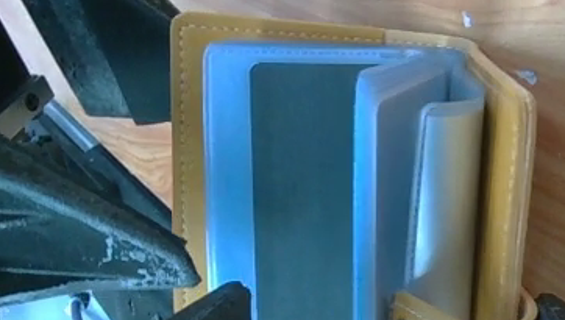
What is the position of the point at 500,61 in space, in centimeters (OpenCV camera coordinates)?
(5.9, -2.7, 17.7)

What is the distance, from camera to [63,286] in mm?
181

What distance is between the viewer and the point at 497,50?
177mm

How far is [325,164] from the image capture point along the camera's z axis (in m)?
0.161

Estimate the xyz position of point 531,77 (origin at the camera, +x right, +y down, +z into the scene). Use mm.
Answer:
(65, -22, 169)

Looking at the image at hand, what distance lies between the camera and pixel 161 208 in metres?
0.399

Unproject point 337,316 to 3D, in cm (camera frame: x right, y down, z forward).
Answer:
(1.4, 3.9, 16.7)

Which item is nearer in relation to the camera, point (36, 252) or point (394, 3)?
point (36, 252)

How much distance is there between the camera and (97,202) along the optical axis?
163 millimetres

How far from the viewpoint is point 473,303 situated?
136 millimetres

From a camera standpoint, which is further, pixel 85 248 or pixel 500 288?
pixel 85 248

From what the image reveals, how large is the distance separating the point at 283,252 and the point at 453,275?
48 mm

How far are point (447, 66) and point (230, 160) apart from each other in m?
0.056

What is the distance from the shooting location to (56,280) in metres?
0.182

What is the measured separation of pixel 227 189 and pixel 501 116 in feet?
0.227

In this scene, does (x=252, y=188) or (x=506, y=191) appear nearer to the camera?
(x=506, y=191)

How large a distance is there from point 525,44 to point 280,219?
78 mm

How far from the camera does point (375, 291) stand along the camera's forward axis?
13.0cm

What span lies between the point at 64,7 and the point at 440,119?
13.4 cm

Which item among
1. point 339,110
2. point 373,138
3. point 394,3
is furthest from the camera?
point 394,3

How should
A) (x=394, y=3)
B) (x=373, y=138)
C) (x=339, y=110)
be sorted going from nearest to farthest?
(x=373, y=138) < (x=339, y=110) < (x=394, y=3)

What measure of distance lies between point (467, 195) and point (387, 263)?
21mm

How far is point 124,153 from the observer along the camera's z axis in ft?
1.427
